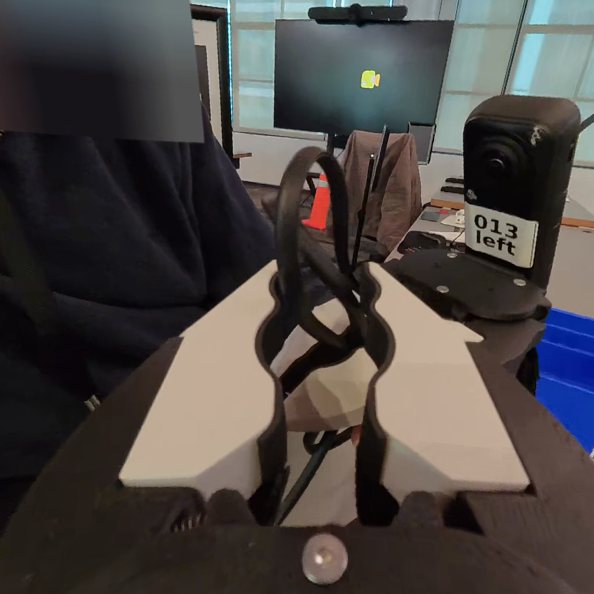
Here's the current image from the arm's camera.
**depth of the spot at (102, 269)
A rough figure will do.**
0.3 meters.

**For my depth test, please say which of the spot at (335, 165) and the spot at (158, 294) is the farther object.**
The spot at (158, 294).

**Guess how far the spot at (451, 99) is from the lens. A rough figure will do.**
4.6 meters.

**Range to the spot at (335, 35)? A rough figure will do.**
3.5 meters.

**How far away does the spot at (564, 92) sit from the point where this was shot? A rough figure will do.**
4.1 meters.

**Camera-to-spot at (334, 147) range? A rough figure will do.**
3.9 meters.

